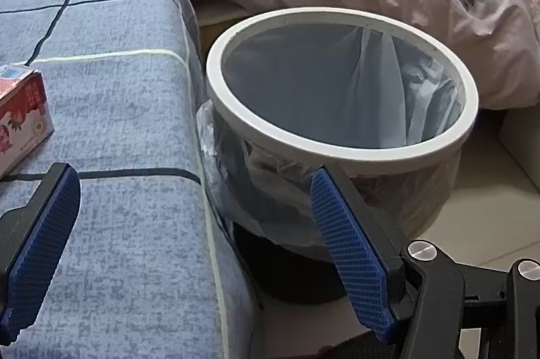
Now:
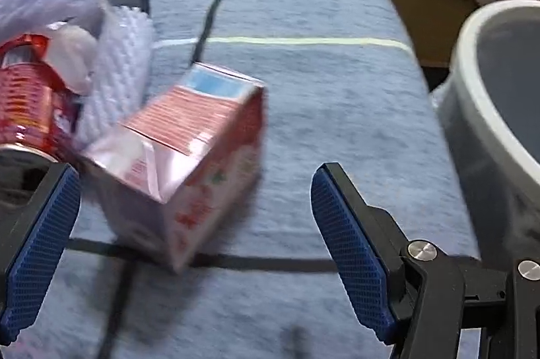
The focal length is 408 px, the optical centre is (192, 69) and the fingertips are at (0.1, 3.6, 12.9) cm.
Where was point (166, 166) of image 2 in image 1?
out of view
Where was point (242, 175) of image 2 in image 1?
[36, 131]
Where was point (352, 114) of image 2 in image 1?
[115, 95]
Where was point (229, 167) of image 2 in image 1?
[23, 122]
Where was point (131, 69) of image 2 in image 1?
out of view
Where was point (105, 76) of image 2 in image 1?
out of view
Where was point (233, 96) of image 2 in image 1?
[19, 79]
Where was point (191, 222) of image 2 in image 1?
out of view
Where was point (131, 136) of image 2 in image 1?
out of view
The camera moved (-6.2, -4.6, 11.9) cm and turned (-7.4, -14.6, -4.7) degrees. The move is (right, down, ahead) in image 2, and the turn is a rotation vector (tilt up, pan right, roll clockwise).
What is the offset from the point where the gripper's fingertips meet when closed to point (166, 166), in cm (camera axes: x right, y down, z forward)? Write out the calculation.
In image 1: out of view, so can't triangulate
Depth by eye ≈ 12.8 cm
Right of the camera = (x − centre x) × depth / focal length = (166 − 192) × 12.8 / 408 = -0.8 cm
Down from the camera = (y − centre y) × depth / focal length = (166 − 69) × 12.8 / 408 = 3.0 cm
Offset = (right, down, depth) − fingertips = (-0.8, 3.0, 12.8) − (0.1, 3.6, 12.9) = (-0.9, -0.6, -0.1) cm
Is that point where the fingertips would close? yes
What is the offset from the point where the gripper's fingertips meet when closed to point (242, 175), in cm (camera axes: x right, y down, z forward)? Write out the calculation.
In image 1: (36, 131)
Lens distortion: small
With the camera's turn undone = (36, 131) rotated by (7.4, 14.6, 4.7) degrees = (146, 68)
Shift in y = 68 − 175 = -107 px
Pixels from centre = 68 − 69 = -1 px
Depth = (focal length × move down − pixels from centre × move ahead) / shift = (408 × (-4.6) − (-1) × 11.9) / (-107) = (-1876.8 − (-11.9)) / (-107) = -1864.9 / (-107) = 17.4 cm
Right of the camera ≈ 2.2 cm
Down from the camera ≈ 4.7 cm
Offset = (right, down, depth) − fingertips = (2.2, 4.7, 17.4) − (0.1, 3.6, 12.9) = (2.1, 1.1, 4.5) cm
Is that point where the fingertips would close? no
